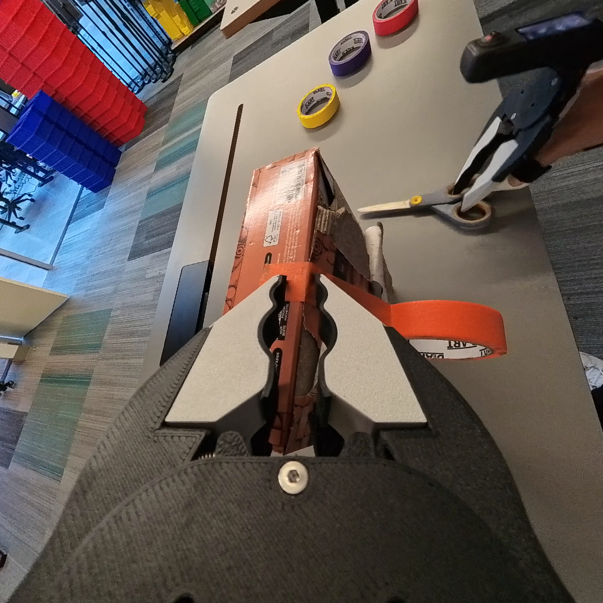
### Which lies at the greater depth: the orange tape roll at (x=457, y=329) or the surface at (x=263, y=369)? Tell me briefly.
The orange tape roll at (x=457, y=329) is deeper.

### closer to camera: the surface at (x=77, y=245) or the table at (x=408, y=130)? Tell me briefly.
The table at (x=408, y=130) is closer to the camera.

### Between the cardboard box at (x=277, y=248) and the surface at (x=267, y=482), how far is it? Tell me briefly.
About 135 mm apart.

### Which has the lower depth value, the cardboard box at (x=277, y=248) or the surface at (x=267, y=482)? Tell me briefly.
That's the surface at (x=267, y=482).

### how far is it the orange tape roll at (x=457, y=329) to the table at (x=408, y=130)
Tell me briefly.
~458 mm

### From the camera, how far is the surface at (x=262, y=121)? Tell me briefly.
Somewhere near 699 mm.

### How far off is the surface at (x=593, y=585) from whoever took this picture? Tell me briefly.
Maybe 223 mm.

